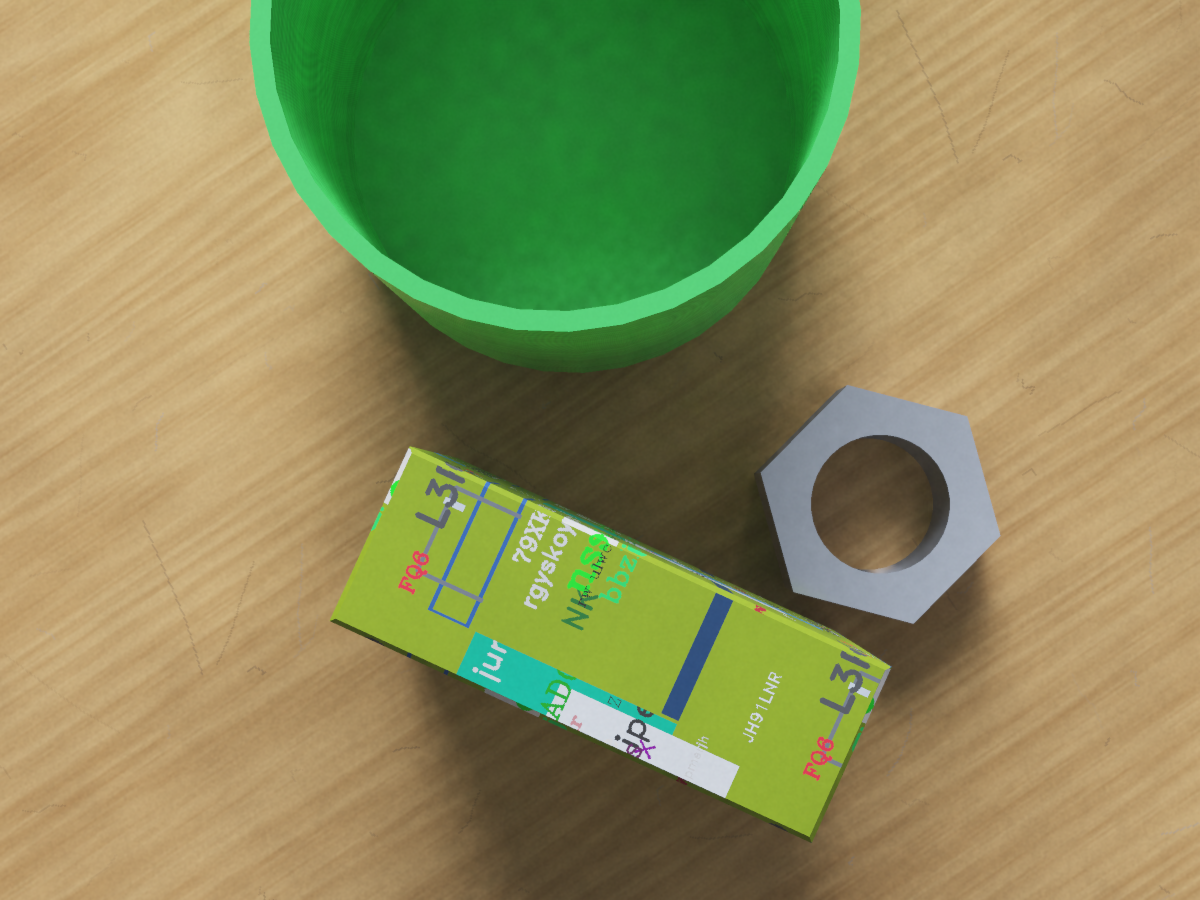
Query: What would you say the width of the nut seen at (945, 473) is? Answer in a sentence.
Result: The true width of the nut seen at (945, 473) is 0.045 m.
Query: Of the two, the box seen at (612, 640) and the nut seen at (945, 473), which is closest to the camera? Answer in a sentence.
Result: Of the box seen at (612, 640) and the nut seen at (945, 473), the shallower in depth is the box.
